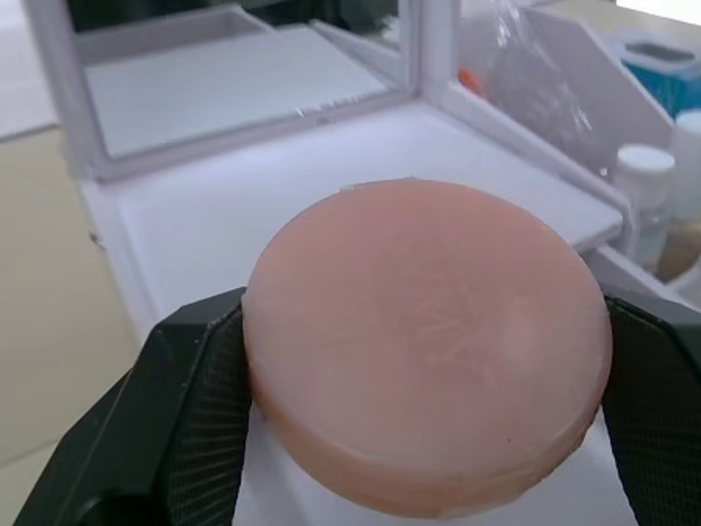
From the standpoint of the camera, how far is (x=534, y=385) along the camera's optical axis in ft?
0.268

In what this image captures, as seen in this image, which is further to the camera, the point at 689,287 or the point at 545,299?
the point at 689,287

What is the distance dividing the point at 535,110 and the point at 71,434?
323 mm

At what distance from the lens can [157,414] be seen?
0.067 metres

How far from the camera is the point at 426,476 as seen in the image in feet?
0.251

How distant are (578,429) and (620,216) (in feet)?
0.476

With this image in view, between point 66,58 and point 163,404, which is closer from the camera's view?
point 163,404

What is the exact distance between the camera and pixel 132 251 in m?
0.210

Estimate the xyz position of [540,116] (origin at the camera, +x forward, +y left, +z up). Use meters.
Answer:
(0.340, -0.106, 0.082)

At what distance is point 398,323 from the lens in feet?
0.291

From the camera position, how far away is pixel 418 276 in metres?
0.094

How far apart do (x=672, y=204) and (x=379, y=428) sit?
0.245 meters

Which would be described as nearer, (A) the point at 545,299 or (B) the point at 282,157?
(A) the point at 545,299

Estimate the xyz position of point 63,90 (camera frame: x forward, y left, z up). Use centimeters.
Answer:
(22.7, 10.6, 6.4)

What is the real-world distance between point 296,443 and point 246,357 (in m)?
0.016

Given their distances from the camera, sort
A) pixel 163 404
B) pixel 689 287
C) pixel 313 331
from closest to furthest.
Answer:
pixel 163 404 → pixel 313 331 → pixel 689 287

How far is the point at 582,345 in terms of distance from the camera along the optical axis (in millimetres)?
85

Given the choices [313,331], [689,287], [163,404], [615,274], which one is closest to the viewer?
[163,404]

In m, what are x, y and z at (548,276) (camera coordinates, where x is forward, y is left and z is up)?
(0.093, -0.030, -0.002)

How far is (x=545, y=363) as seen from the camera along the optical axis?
0.083 m

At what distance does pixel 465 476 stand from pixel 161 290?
0.454 feet

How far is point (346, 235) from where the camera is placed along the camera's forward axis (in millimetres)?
99

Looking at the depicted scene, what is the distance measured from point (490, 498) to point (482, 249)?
0.121 feet
